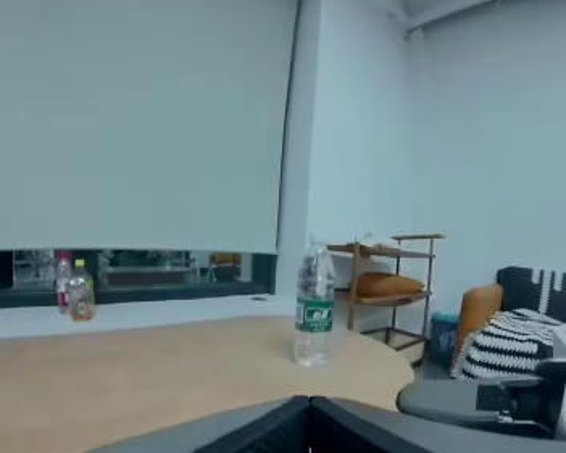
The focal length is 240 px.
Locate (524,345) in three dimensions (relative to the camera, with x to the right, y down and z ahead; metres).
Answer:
(0.934, 0.413, 0.597)

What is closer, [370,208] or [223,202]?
[223,202]

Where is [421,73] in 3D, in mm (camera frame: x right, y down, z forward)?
(1156, -1409, 1859)

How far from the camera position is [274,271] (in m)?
1.349

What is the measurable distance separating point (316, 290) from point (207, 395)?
0.744 ft

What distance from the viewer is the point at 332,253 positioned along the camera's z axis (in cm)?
127.8

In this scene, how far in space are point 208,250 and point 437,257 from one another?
1563mm

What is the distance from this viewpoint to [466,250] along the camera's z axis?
4.668ft

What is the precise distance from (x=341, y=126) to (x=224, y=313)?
1137 mm

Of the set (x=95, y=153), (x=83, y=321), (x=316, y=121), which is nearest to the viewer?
(x=83, y=321)

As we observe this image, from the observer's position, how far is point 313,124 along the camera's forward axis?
1225 mm

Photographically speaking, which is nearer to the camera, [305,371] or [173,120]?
[305,371]

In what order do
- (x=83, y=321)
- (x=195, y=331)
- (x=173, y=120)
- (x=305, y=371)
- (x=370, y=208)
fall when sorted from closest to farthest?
(x=305, y=371) < (x=195, y=331) < (x=83, y=321) < (x=173, y=120) < (x=370, y=208)

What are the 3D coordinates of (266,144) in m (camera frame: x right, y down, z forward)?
(-0.089, -0.443, 1.326)

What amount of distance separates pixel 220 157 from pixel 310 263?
94.8cm

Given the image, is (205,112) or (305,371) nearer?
(305,371)

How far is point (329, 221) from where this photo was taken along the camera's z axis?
125.4 cm

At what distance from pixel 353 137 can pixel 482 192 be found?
0.978 metres

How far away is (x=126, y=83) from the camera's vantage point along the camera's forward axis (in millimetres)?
949

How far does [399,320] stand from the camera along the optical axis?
5.052 ft

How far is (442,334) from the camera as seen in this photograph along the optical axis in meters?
1.235

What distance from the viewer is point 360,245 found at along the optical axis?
986 mm

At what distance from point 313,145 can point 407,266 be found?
3.597 ft
